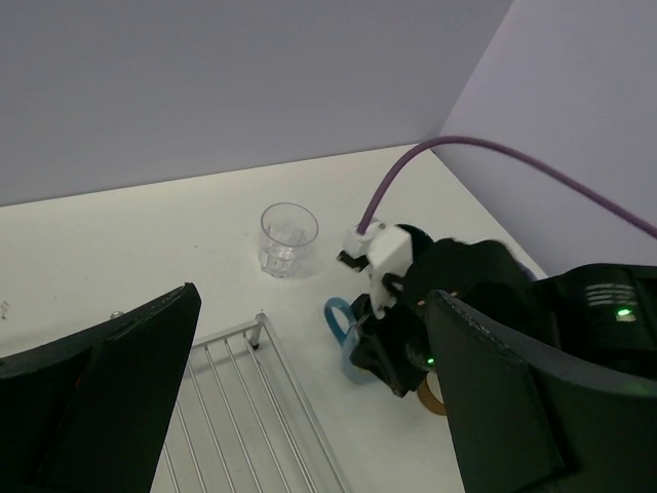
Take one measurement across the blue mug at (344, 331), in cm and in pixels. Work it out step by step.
True span: about 11.8 cm
Endpoints: (333, 298), (361, 382)
Span in the image = sqrt((361 - 333)^2 + (382 - 298)^2) = 89 px
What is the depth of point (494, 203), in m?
0.911
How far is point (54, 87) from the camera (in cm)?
48.0
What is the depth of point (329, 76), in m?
0.679
